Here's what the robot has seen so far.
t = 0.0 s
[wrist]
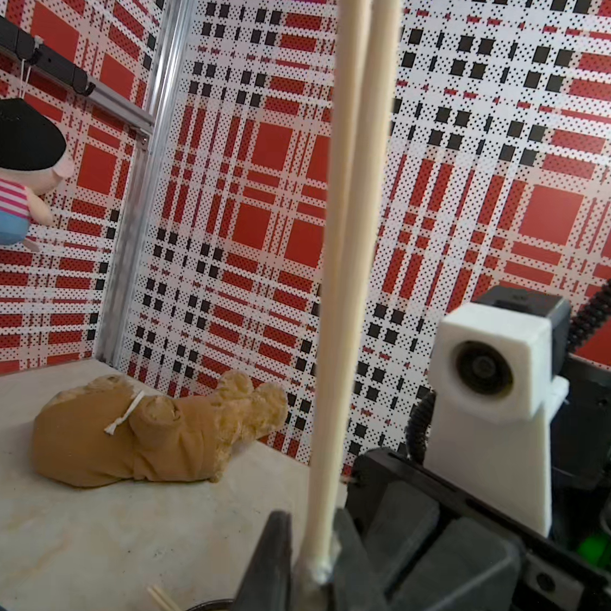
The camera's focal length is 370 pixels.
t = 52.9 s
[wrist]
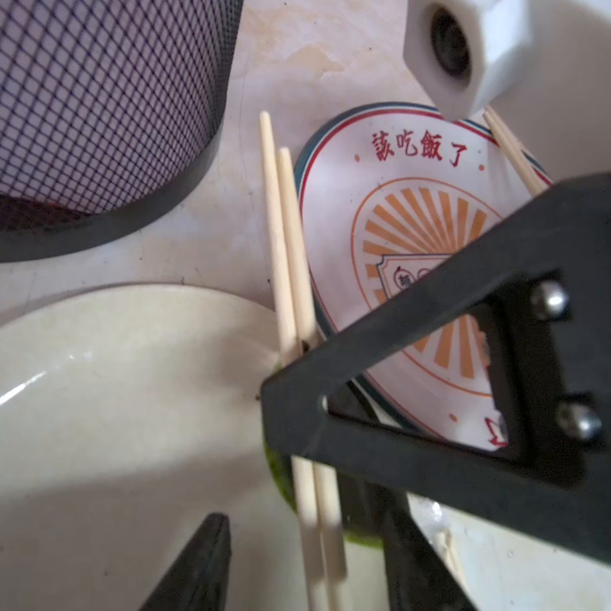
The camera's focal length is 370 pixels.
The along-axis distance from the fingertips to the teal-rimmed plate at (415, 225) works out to 5.5 in.
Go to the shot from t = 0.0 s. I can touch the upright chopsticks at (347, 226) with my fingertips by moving 0.2 in right, 3.0 in up and 0.3 in back.
